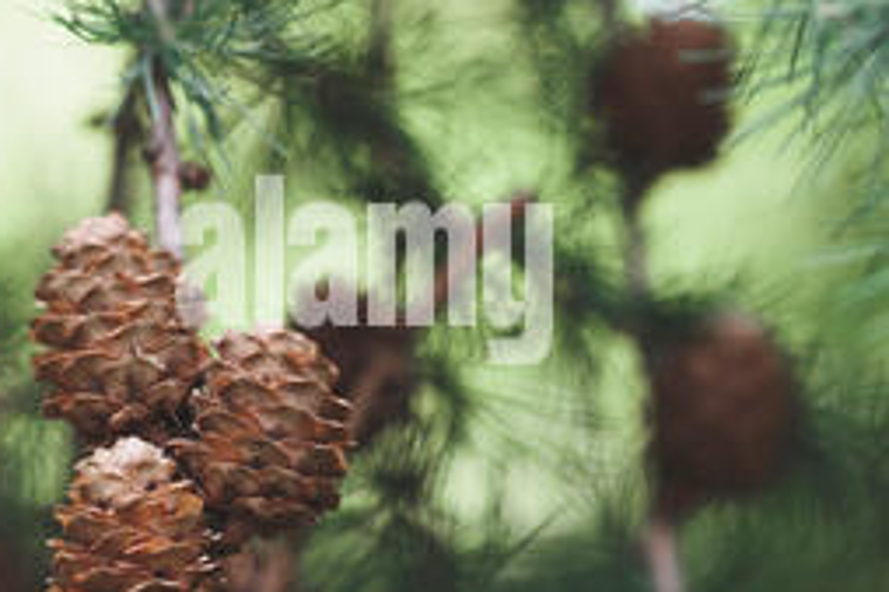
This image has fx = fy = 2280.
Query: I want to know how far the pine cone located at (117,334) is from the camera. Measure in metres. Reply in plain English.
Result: 0.315 m or so.
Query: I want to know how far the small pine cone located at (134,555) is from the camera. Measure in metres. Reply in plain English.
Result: 0.298 m or so.
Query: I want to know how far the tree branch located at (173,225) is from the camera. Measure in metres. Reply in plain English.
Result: 0.339 m or so.
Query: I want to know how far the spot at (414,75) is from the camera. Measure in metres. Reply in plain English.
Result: 0.442 m or so.
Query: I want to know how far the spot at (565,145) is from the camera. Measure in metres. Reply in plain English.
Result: 0.444 m or so.
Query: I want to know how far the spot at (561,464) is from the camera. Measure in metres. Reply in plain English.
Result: 0.448 m or so.
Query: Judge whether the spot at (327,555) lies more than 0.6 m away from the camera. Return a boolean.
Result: false
